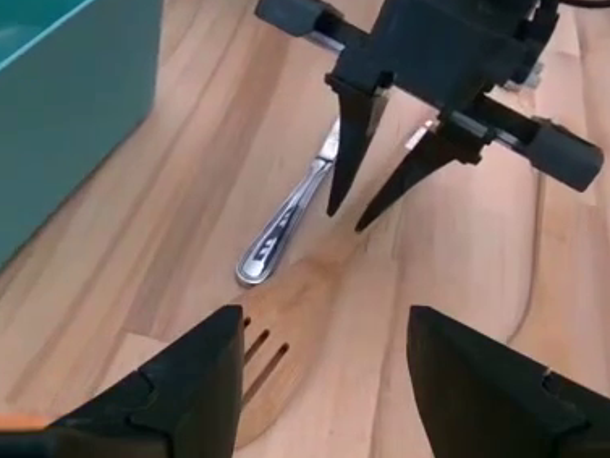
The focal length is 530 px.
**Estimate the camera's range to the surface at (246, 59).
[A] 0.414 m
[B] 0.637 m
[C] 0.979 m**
[A]

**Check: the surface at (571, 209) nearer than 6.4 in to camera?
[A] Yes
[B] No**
[B]

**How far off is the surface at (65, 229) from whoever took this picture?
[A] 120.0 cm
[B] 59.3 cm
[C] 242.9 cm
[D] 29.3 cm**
[D]

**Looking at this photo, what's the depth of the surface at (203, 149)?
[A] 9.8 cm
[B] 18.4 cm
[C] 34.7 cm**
[C]

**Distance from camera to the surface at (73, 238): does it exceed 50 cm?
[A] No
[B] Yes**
[A]

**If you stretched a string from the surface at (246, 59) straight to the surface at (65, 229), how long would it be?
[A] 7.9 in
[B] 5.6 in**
[A]

